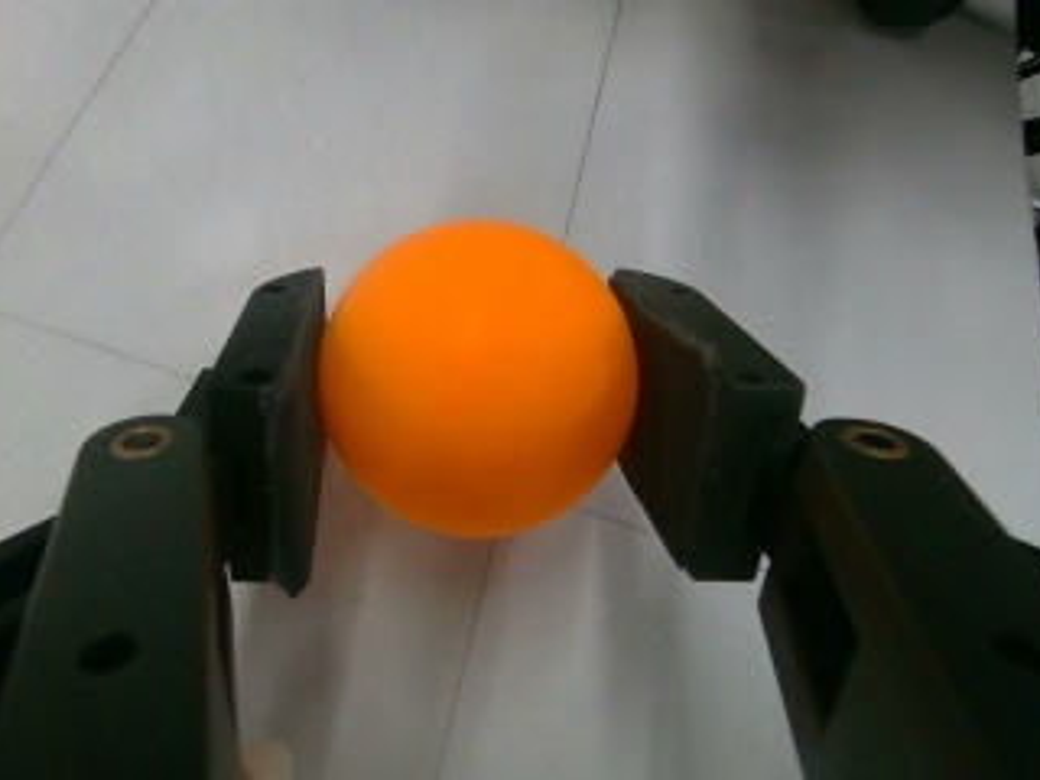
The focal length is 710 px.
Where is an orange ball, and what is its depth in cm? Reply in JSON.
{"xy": [476, 378], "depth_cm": 6.9}
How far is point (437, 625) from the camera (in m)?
0.106
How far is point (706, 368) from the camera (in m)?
0.076
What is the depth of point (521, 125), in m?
0.147
